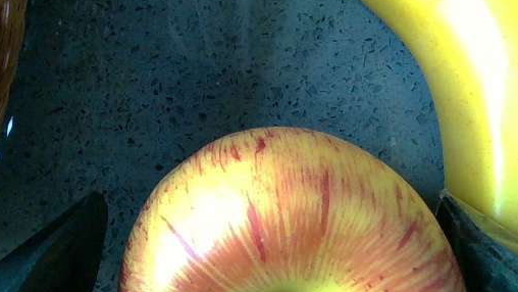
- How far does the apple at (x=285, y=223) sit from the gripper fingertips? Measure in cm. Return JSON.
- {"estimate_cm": 3.4}
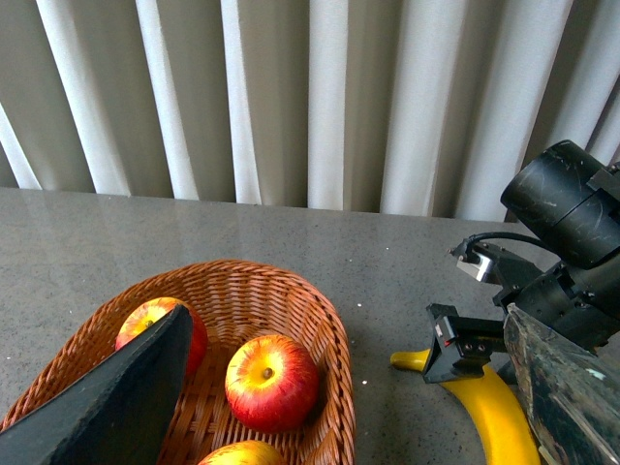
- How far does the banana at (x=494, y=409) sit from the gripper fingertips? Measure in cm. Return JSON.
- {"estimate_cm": 26.9}
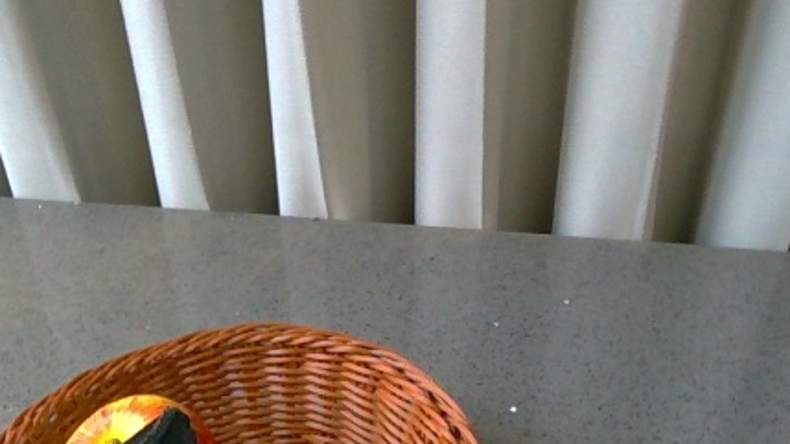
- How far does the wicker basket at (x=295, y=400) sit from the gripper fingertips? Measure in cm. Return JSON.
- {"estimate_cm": 32.3}
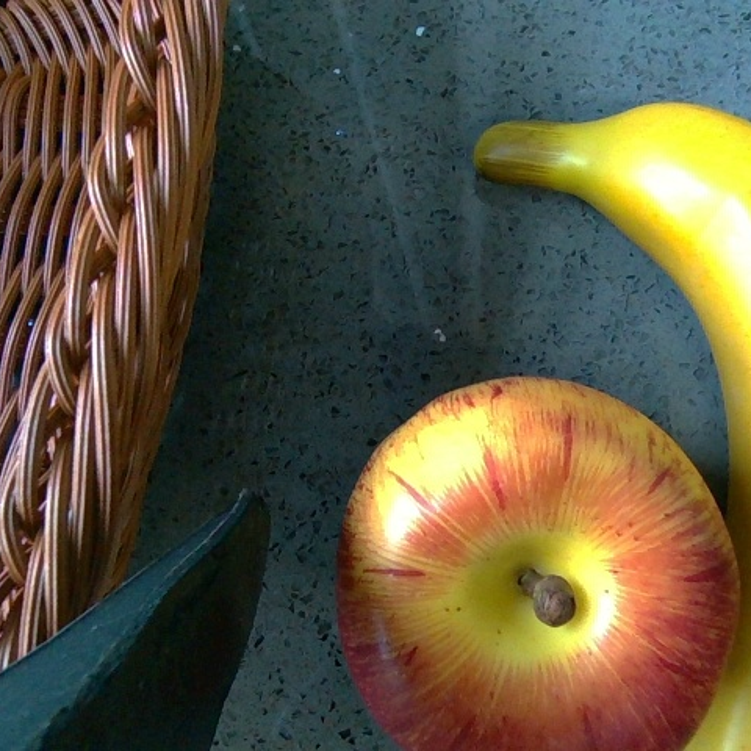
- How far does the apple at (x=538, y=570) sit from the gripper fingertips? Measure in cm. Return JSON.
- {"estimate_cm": 0.9}
